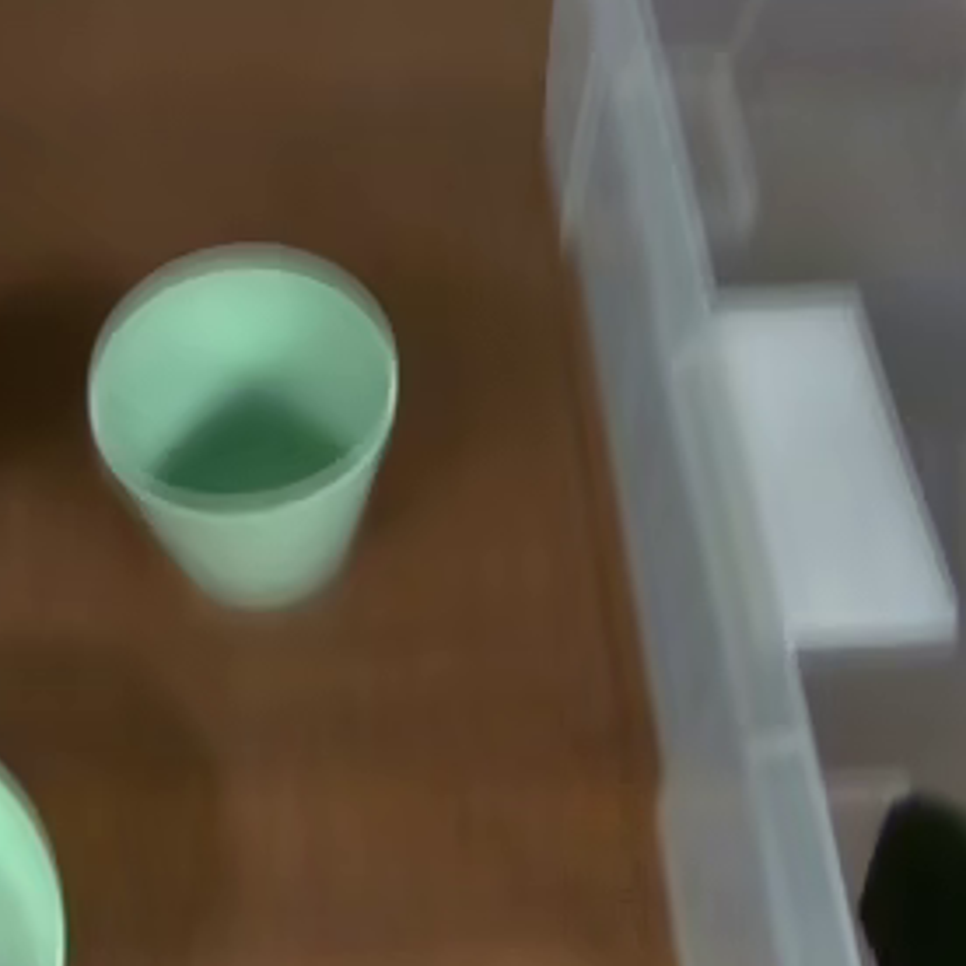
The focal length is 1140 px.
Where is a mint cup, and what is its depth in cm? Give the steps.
Position in the image: (246, 351)
Opposite edges: (92, 371), (377, 466)
Apparent span = √((377 − 92)² + (466 − 371)²) = 300 px
True span ≈ 7.9 cm
Distance = focal length × true span ÷ apparent span = 1140 × 7.9 ÷ 300 = 30.0 cm
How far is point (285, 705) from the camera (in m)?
0.34
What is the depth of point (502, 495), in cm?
36.9
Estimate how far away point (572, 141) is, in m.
0.40
